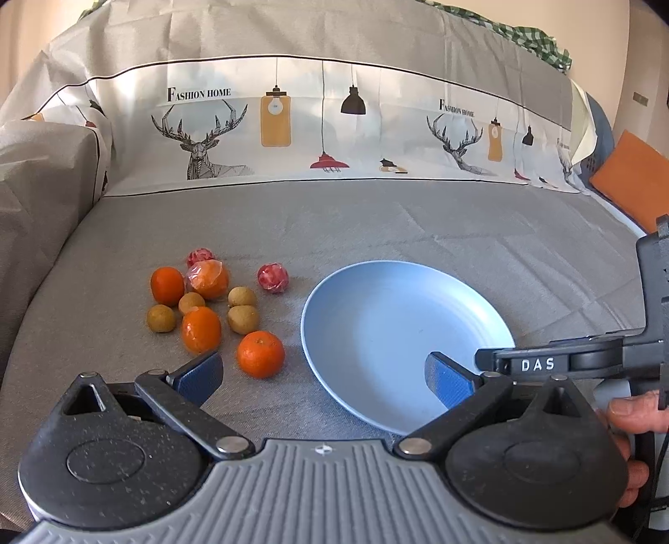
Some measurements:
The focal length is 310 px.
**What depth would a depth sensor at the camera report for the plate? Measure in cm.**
29.2

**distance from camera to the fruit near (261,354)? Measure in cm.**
22.3

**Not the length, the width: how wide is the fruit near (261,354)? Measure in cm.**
3.6

